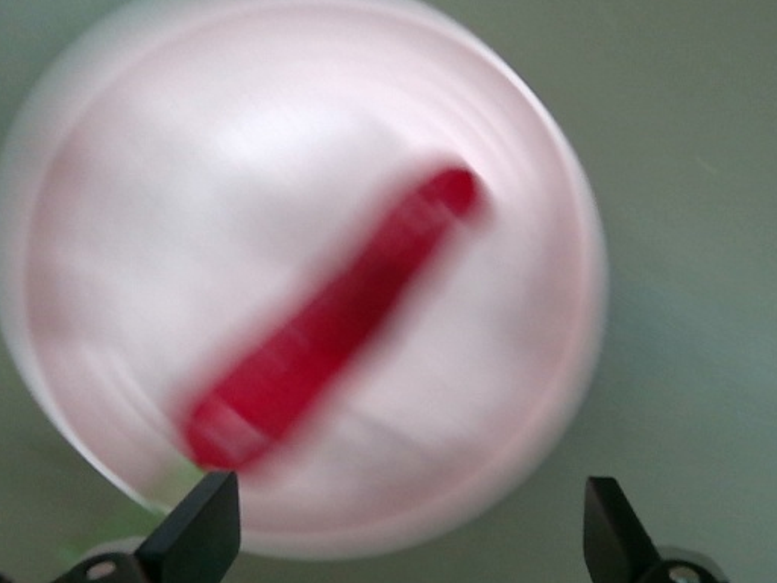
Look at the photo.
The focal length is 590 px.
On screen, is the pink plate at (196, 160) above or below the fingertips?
Above

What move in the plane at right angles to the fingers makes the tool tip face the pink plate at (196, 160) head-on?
Left: 0.078 metres, up: 0.103 metres

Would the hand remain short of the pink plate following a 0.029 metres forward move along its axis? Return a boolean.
True

